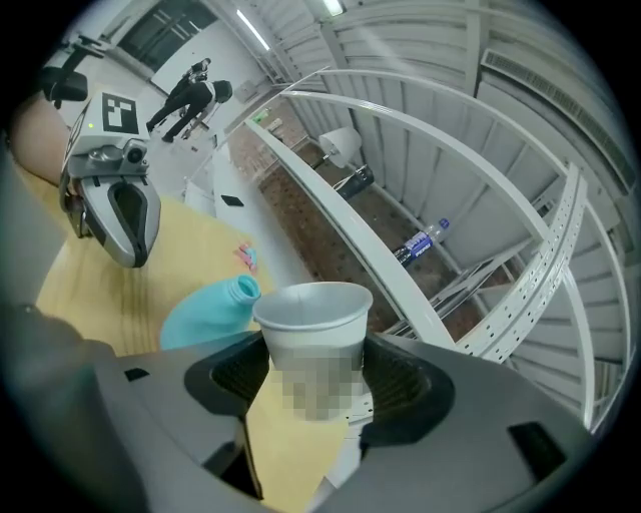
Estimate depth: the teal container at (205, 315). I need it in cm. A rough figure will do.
10cm.

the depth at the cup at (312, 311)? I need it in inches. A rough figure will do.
4in.

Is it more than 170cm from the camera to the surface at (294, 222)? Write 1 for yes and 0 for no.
0

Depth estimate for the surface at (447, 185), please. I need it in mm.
457mm.

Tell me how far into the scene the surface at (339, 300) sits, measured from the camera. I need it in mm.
101mm.

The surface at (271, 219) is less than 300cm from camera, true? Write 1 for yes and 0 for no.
1

